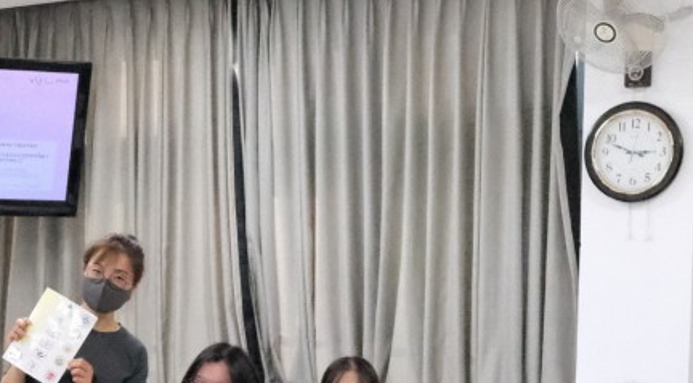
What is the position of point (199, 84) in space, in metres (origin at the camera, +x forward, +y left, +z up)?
(7.69, 0.73, 0.53)

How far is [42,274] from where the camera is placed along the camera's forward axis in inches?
318

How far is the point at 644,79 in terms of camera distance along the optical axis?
21.1 ft

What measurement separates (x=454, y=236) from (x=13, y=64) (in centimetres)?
213

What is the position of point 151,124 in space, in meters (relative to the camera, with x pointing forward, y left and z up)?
(7.82, 0.98, 0.34)

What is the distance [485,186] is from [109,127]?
2121 mm

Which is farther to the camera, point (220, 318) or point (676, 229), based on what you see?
point (220, 318)

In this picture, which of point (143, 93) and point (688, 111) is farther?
point (143, 93)

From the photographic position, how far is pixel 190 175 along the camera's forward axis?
7.71m

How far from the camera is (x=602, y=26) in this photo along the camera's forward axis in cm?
634

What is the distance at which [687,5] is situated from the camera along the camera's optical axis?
6386mm

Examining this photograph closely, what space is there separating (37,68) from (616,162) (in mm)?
2578

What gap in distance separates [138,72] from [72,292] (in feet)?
3.93

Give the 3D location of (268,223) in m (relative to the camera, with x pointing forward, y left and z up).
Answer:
(7.48, 0.37, -0.15)

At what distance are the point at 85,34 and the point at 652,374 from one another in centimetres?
343

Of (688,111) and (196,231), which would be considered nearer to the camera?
(688,111)

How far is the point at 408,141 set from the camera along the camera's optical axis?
712 centimetres

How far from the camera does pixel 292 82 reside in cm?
747

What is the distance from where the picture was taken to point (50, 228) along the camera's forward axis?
808 centimetres

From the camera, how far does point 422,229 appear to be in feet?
23.4

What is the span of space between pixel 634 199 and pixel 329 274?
1.54 metres
